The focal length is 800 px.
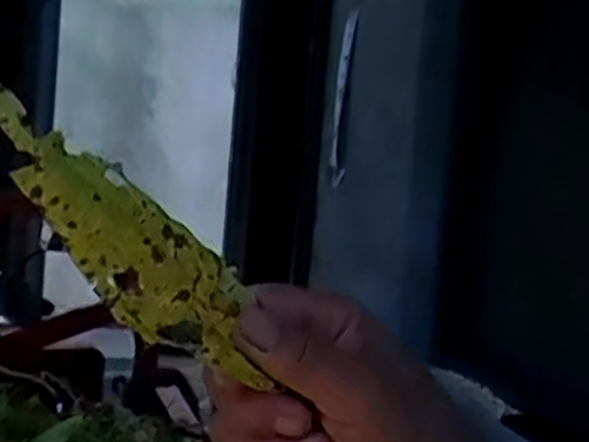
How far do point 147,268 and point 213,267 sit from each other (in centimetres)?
2.9

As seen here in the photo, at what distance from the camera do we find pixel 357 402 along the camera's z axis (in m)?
0.296

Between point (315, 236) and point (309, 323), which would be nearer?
point (309, 323)

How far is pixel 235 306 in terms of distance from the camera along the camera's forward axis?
289 millimetres

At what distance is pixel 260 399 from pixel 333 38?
7.300ft

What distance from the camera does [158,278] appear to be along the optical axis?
262mm

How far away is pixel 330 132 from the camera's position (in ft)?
7.807

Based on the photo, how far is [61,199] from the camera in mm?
244

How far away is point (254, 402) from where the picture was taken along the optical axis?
29.0 cm

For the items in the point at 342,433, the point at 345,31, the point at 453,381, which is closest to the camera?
the point at 342,433

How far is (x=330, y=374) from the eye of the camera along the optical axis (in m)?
0.291

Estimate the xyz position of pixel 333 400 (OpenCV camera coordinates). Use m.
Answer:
(0.014, 0.065, 0.287)

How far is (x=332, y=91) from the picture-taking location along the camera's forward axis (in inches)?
94.09

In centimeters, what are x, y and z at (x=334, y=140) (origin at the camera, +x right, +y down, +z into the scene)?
(11.8, -23.8, 235.7)

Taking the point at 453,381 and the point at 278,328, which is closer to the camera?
the point at 278,328

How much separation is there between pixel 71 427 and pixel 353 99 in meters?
1.635

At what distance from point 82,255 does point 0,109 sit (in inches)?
1.98

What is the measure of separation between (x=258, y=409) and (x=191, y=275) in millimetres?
56

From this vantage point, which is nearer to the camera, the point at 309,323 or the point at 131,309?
the point at 131,309

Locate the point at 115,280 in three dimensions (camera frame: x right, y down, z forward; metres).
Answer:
(-0.057, 0.019, 0.257)

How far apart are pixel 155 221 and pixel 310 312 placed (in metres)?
0.070

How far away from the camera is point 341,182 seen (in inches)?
91.20

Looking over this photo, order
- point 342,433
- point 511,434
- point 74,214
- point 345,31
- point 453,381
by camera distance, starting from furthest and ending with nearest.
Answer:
1. point 345,31
2. point 453,381
3. point 511,434
4. point 342,433
5. point 74,214
